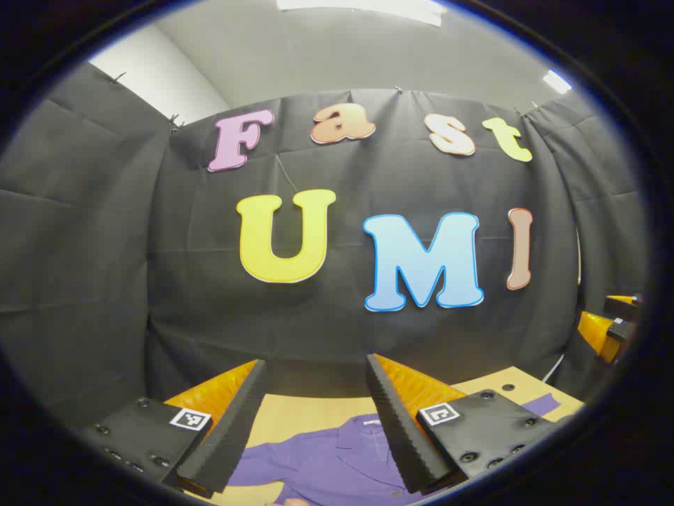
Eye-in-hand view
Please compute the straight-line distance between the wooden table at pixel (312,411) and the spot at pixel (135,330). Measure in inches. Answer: 36.2
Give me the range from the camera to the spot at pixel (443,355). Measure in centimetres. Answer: 65.4
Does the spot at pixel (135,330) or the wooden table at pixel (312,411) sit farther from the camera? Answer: spot at pixel (135,330)
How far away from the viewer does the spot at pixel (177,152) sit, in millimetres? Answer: 984
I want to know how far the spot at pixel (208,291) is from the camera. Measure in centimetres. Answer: 77.7
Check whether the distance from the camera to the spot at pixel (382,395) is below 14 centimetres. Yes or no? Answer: Yes.
